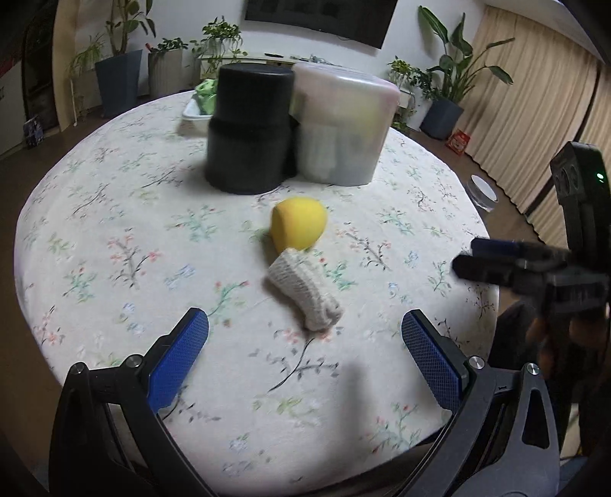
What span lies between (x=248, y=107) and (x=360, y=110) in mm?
104

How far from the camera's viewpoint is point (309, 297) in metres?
0.135

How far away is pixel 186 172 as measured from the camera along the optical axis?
216 millimetres

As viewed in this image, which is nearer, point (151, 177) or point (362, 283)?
point (362, 283)

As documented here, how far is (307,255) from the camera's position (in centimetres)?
18.1

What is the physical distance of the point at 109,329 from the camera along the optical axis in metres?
0.105

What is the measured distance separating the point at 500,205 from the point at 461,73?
1.491m

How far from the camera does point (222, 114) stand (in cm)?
16.5

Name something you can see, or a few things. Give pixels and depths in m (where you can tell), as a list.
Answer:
- black container (248, 130): 0.171 m
- translucent lidded box (342, 126): 0.201 m
- knitted beige roll (304, 293): 0.138 m
- yellow soft ball (299, 226): 0.154 m
- white tray (191, 111)

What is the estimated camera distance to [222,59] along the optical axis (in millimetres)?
1243

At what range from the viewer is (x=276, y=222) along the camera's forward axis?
0.161 m

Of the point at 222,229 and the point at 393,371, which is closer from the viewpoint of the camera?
the point at 393,371

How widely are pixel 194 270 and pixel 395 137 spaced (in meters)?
0.463

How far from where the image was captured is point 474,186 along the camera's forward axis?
902 millimetres

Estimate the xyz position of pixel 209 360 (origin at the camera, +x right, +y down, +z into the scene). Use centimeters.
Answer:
(-5.4, 6.6, 11.5)

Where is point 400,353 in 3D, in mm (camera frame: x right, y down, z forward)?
(67, 75, 141)

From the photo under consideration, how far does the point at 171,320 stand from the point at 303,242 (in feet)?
0.332

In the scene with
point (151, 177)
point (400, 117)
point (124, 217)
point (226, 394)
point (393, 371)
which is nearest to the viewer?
point (226, 394)
